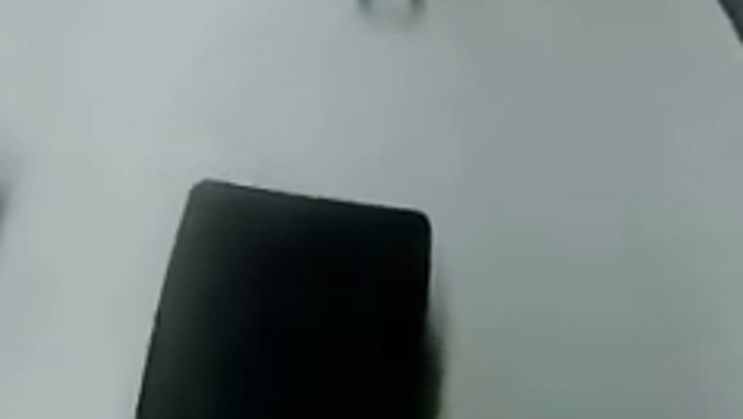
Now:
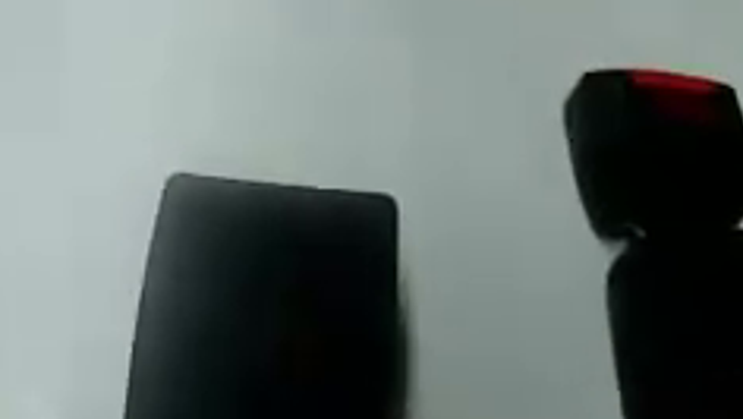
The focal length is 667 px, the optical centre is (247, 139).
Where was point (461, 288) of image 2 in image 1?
[60, 216]
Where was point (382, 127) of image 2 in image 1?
[64, 78]
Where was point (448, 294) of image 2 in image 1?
[46, 220]
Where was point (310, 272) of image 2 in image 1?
out of view
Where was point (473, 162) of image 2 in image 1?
[130, 113]
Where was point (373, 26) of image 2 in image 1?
out of view
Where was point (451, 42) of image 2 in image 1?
[172, 11]
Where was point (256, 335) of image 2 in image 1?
out of view
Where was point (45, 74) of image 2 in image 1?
out of view
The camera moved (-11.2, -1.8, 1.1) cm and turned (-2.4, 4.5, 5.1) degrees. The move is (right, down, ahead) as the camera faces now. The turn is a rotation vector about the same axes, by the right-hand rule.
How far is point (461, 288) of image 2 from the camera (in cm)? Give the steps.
Match in image 1: (60, 216)
Lens distortion: too large to triangulate
Estimated depth ≈ 15.3 cm
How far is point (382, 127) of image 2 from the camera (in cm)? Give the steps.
Match in image 1: (64, 78)
Lens distortion: small
With the camera's turn undone = (64, 78) rotated by (2.4, -4.5, -5.1) degrees = (-1, 67)
Disparity in x = -1 - 382 = -383 px
Pixels from centre = -1 - 247 = -248 px
Depth = (focal length * move right - pixels from centre * move ahead) / disparity = (667 * (-11.2) - (-248) * 1.1) / (-383) = (-7470.4 - (-272.8)) / (-383) = -7197.6 / (-383) = 18.8 cm
